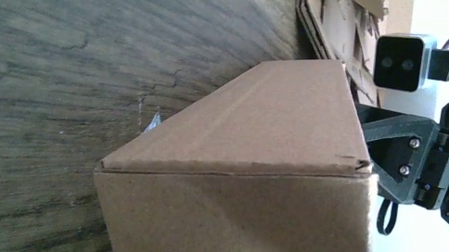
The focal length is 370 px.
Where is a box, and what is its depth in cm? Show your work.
Location: (236, 204)
Edges: (108, 229), (368, 229)
Span in the image = 368 - 108 = 260 px
Actual span: about 5.2 cm
Distance = focal length * actual span / span in the image = 370 * 5.2 / 260 = 7.4 cm
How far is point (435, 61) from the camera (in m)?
0.282
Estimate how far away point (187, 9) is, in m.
0.153
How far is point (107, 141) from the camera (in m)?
0.119
